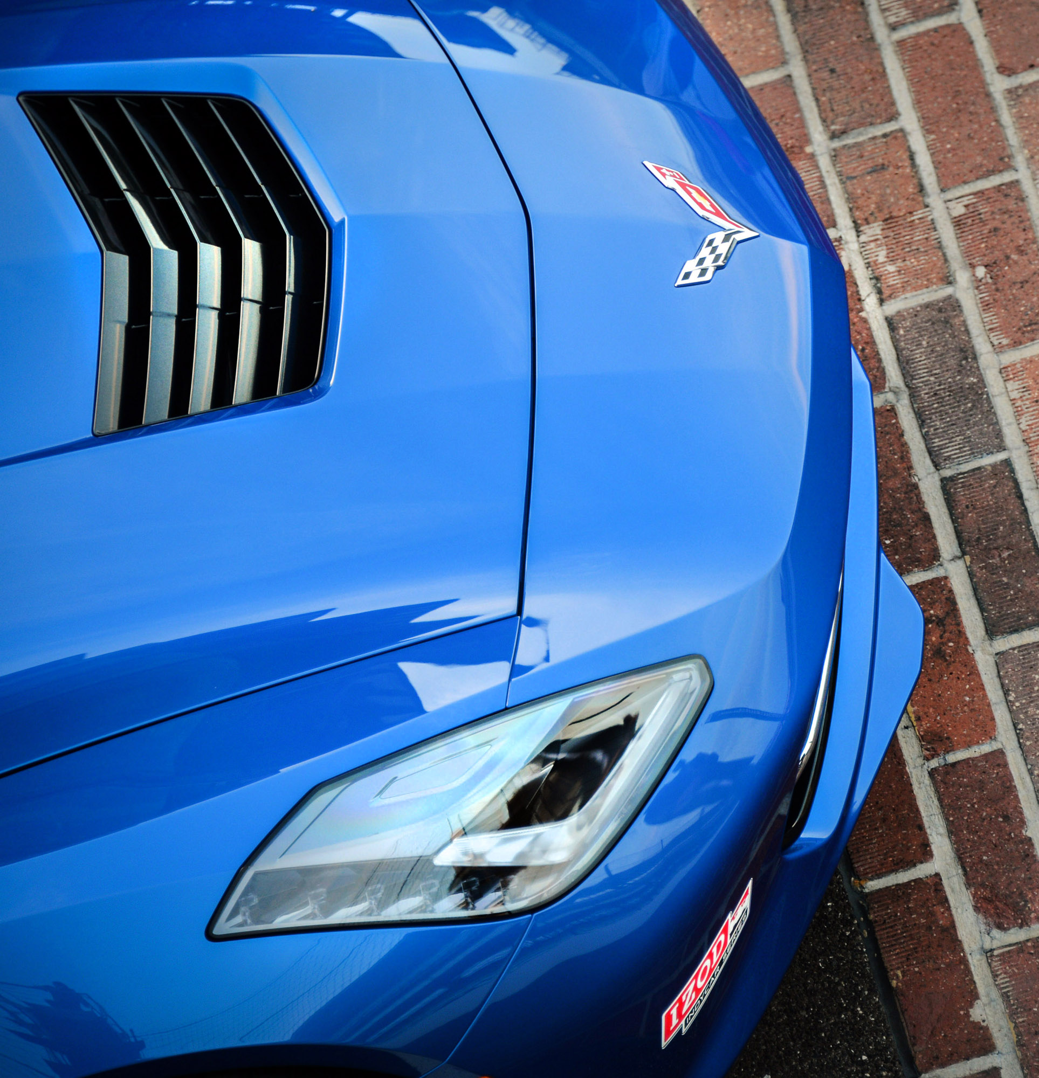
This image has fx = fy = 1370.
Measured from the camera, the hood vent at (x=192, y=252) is 1.3m away.
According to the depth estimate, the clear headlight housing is 1.2m from the camera.
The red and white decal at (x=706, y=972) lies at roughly 1.3m from the camera.
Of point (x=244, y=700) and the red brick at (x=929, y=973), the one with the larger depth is the red brick at (x=929, y=973).
